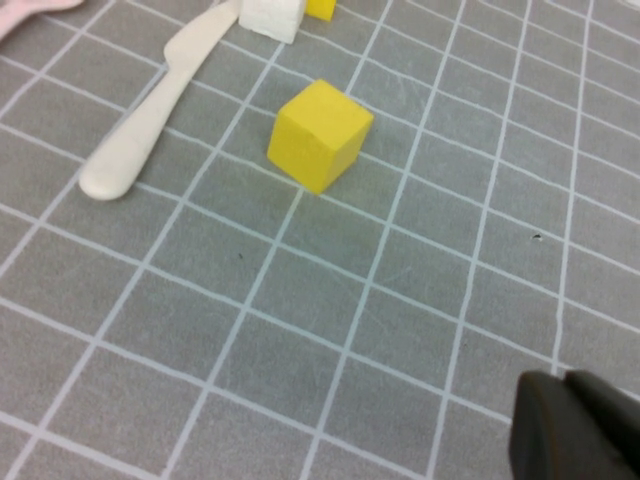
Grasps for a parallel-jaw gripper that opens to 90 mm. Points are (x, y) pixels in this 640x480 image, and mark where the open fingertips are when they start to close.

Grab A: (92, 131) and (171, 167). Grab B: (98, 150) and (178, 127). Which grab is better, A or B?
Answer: A

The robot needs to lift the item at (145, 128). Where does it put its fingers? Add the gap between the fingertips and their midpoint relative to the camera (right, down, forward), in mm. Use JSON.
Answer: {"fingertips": [[99, 121], [179, 154]], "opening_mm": 42, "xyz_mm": [-88, -57, 302]}

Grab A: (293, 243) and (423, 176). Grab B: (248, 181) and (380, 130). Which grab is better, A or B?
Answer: B

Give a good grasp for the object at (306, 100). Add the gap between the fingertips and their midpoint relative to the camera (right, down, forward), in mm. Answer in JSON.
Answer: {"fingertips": [[271, 118], [358, 182]], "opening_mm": 58, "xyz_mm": [-2, -54, 318]}

